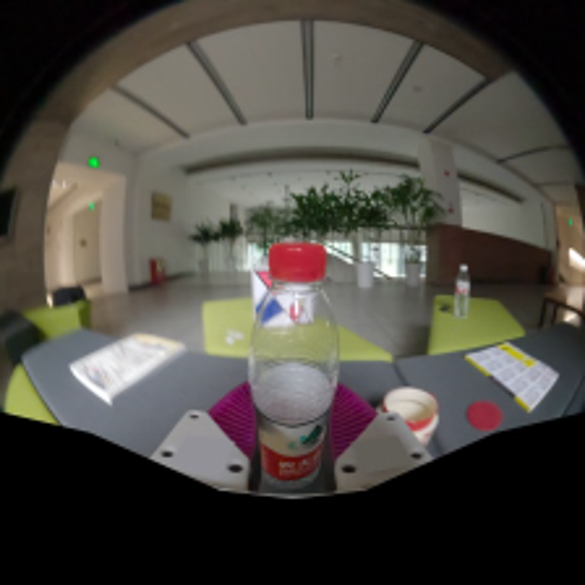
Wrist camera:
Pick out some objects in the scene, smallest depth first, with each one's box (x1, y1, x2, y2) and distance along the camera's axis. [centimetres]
1. white paper cup: [379, 387, 439, 444]; 24.4 cm
2. white magazine: [71, 334, 185, 405]; 42.1 cm
3. green ottoman: [428, 295, 525, 355]; 61.1 cm
4. clear water bottle: [454, 264, 470, 319]; 79.0 cm
5. green ottoman: [201, 298, 394, 363]; 85.0 cm
6. green potted plant: [387, 175, 444, 287]; 328.5 cm
7. green potted plant: [290, 185, 337, 243]; 336.5 cm
8. green potted plant: [337, 170, 387, 287]; 345.0 cm
9. green potted plant: [191, 222, 219, 274]; 579.2 cm
10. green potted plant: [219, 219, 243, 272]; 581.0 cm

